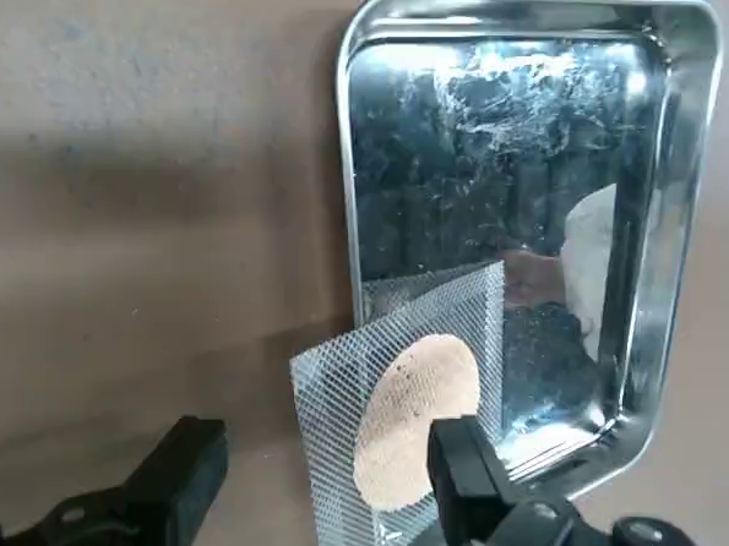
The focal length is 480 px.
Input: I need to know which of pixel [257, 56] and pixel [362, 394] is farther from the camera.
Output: pixel [362, 394]
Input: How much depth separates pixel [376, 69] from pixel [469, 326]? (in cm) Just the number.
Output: 5.0
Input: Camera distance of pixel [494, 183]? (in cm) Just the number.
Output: 21.6
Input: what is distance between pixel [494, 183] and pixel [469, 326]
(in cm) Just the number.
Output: 6.8
